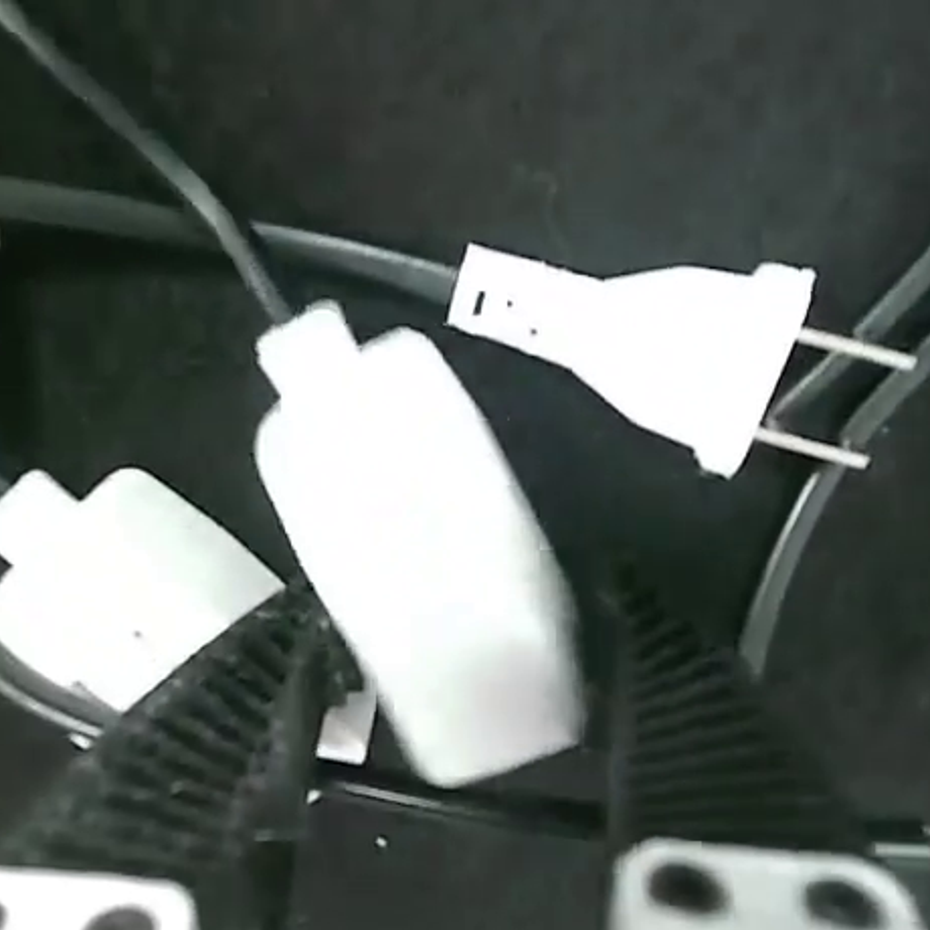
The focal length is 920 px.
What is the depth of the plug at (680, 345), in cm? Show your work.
Real size ≈ 2.1 cm
Opposite edges: (674, 442), (685, 267)
Apparent size = sqrt((685 - 674)^2 + (442 - 267)^2) = 175 px
Depth = focal length * real size / apparent size = 920 * 2.1 / 175 = 11.0 cm
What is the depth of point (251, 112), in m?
0.109
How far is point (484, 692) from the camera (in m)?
0.112
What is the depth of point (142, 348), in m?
0.121
